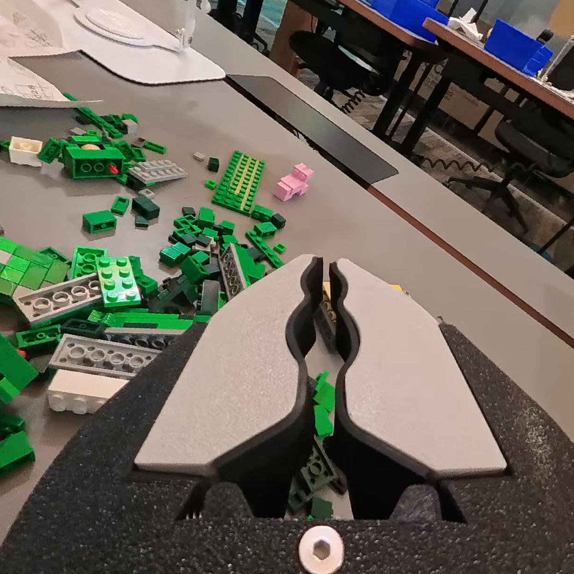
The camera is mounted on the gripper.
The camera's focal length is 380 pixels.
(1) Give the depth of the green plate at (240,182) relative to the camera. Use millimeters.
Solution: 346 millimeters
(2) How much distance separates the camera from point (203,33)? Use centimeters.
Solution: 61.5 centimeters
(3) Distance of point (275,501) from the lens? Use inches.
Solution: 6.7 inches
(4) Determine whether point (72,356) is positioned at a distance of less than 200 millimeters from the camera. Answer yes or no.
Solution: yes
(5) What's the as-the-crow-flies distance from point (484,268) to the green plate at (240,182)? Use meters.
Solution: 0.283 meters
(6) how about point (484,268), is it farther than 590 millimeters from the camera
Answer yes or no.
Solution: no
